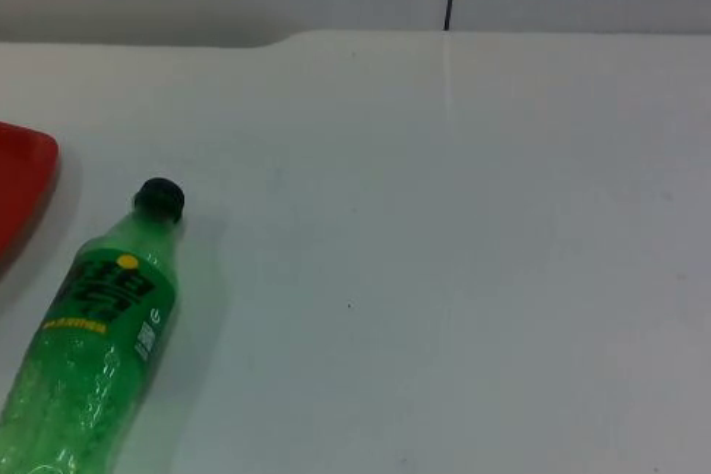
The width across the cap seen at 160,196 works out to 3 centimetres.
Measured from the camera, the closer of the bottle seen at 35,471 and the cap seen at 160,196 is the bottle.
